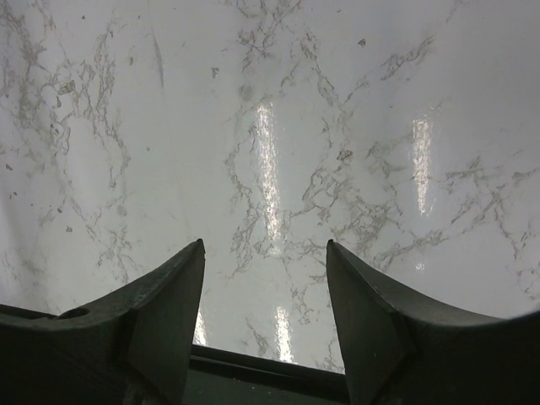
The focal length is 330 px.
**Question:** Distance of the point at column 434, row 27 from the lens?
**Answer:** 218 millimeters.

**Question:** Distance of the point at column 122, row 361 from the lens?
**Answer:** 67 millimeters.

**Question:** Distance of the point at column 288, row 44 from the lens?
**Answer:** 250 millimeters.

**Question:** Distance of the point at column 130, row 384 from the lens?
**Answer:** 71 millimeters.

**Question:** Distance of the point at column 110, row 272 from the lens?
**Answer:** 401 millimeters.

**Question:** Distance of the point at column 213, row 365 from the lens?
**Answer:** 401 millimeters.

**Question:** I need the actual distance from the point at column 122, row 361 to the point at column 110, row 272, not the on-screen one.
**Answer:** 375 millimeters.

